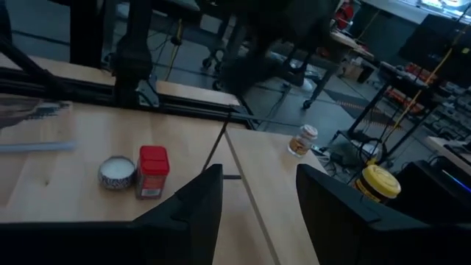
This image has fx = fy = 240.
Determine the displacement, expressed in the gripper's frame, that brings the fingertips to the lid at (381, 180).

Right: 0.178 m, down: 0.112 m and forward: 0.175 m

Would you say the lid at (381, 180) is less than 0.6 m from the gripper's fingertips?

Yep

